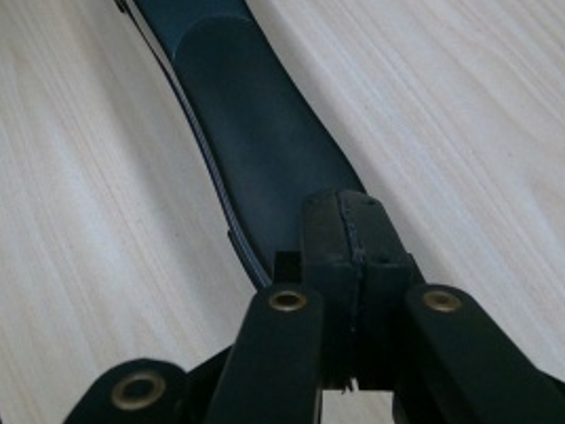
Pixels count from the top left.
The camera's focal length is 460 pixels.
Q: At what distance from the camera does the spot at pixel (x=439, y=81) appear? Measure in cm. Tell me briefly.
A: 21.5 cm or so.
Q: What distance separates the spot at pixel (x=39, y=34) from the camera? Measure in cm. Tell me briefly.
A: 23.6 cm.
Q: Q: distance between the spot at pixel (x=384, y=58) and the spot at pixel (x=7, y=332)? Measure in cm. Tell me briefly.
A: Somewhere around 21.1 cm.
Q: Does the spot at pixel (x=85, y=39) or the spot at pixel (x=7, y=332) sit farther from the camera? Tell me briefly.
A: The spot at pixel (x=85, y=39) is further.
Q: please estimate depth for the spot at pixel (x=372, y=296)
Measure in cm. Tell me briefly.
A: Approximately 8.1 cm.
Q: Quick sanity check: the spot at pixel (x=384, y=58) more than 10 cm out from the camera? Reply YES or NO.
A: YES
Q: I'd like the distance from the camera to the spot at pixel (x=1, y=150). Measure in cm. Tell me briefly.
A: Close to 22.1 cm.
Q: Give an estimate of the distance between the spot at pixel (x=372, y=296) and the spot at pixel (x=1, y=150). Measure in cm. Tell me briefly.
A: About 21.0 cm, straight-line.
